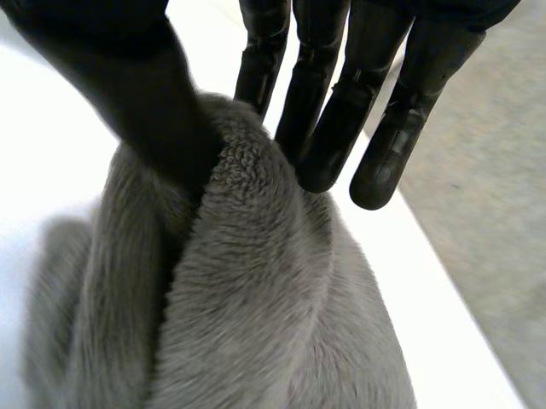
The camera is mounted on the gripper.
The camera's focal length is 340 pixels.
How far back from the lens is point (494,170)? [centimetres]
about 61.7 cm
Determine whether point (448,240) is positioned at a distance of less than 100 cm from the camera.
yes
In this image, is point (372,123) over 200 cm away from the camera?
no
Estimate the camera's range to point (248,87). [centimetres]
about 14.8 cm
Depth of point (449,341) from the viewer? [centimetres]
about 45.4 cm
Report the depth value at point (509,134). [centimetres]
about 61.4 cm
